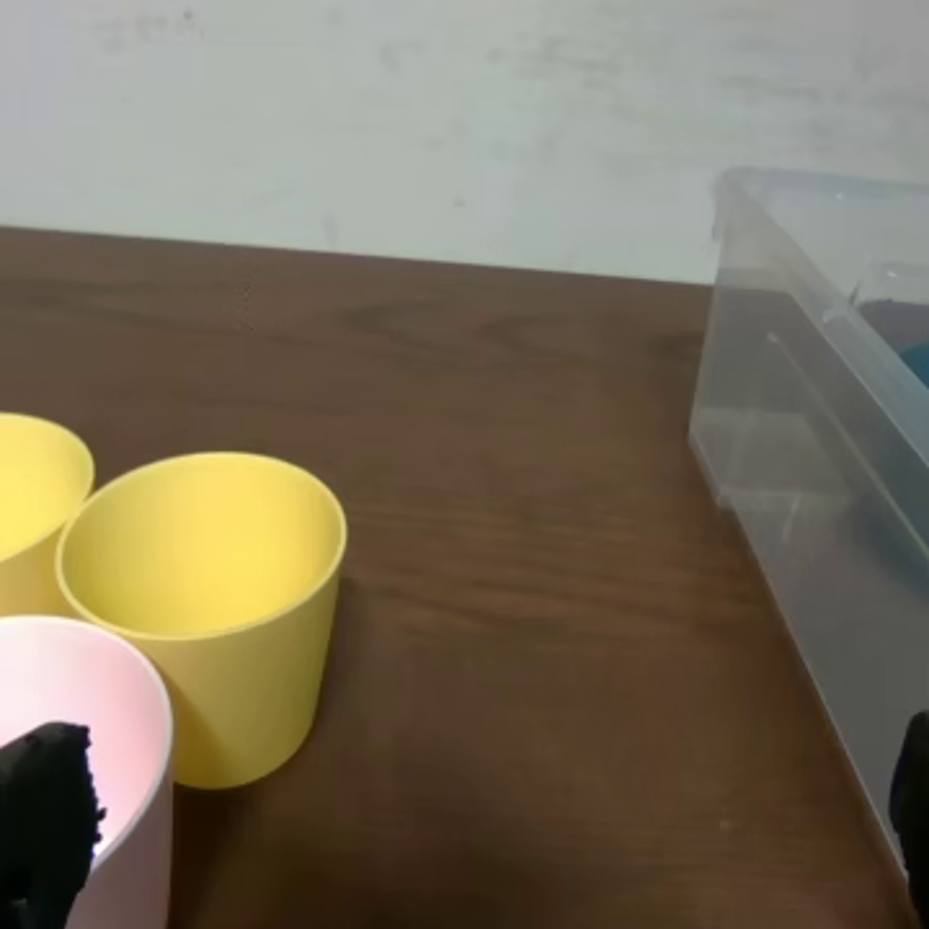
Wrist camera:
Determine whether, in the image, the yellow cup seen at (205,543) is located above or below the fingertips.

above

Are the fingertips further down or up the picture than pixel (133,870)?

up

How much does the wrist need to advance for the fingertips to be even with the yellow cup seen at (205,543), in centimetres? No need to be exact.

16cm

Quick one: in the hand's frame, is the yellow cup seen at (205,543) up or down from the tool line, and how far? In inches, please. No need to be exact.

3in down

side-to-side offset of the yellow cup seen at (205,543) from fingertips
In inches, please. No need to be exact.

4in to the left

